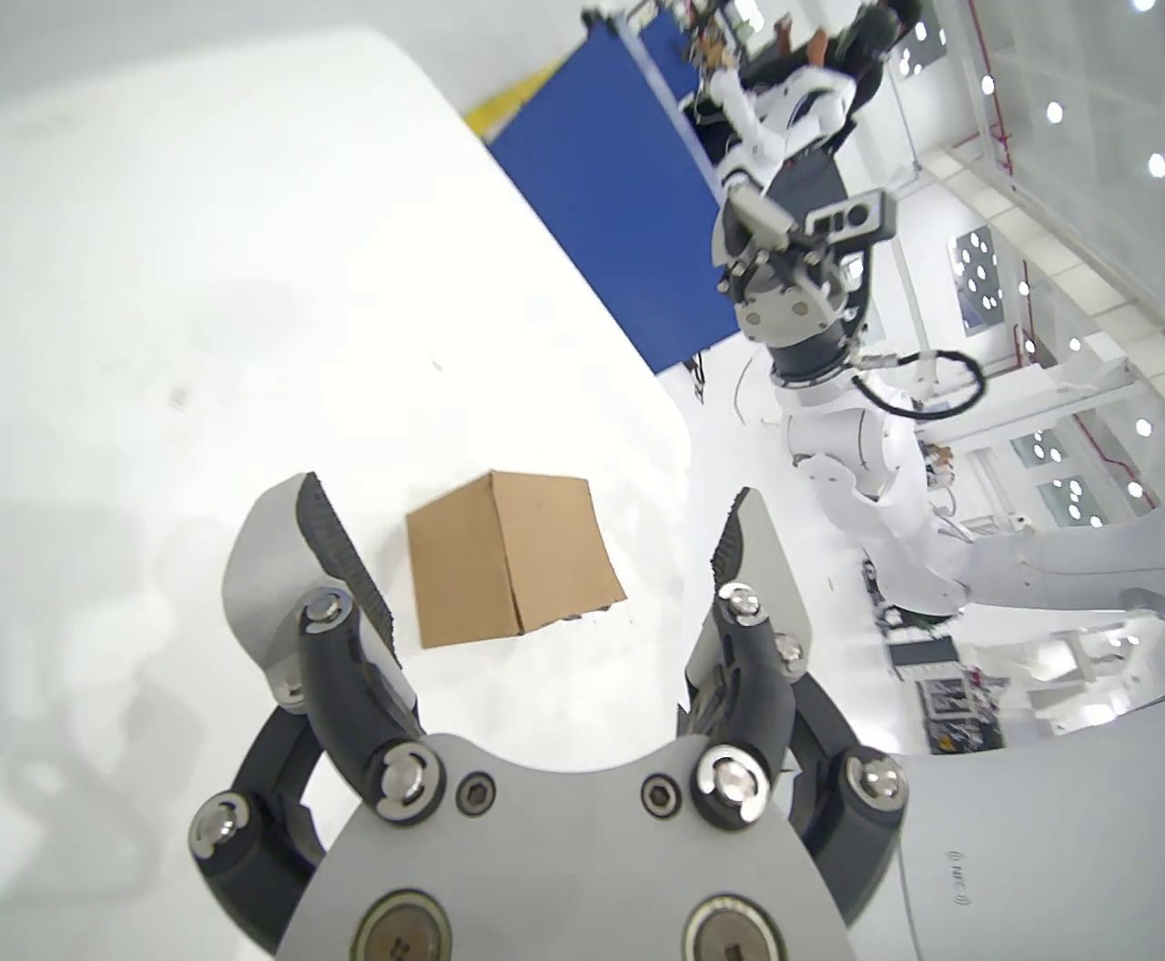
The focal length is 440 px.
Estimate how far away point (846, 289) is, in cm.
31.3
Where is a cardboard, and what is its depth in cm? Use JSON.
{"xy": [507, 555], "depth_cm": 20.3}
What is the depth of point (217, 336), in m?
0.21
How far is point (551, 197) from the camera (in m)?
0.84
